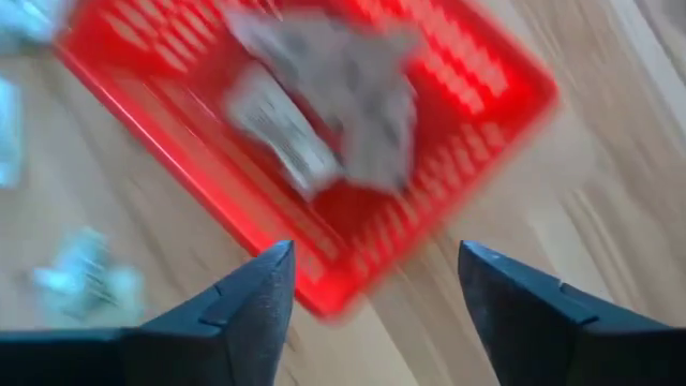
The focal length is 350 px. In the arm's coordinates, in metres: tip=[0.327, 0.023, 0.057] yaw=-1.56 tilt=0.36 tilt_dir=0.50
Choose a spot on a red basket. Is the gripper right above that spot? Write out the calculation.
Red basket: at (151, 52)
Where the gripper would land: (386, 244)
Error right in the picture ≈ -0.111 m
Error up in the picture ≈ 0.081 m
Picture right, in the arm's axes = (cos(yaw), sin(yaw)) = (cos(-1.56), sin(-1.56)) = (0.011, -1.000)
Picture up, in the arm's axes = (-sin(yaw), cos(yaw)) = (1.000, 0.011)
Move = error right × picture right + error up × picture up = -0.111 × (0.011, -1.000) + 0.081 × (1.000, 0.011) = (0.080, 0.112) m
Goal = tip + move = (0.327, 0.023) + (0.080, 0.112) = (0.407, 0.135) m
Distance to move = √(0.080² + 0.112²) = 0.138 m
Lined up (within 0.02 m)? 0.138 ≥ 0.02, so no
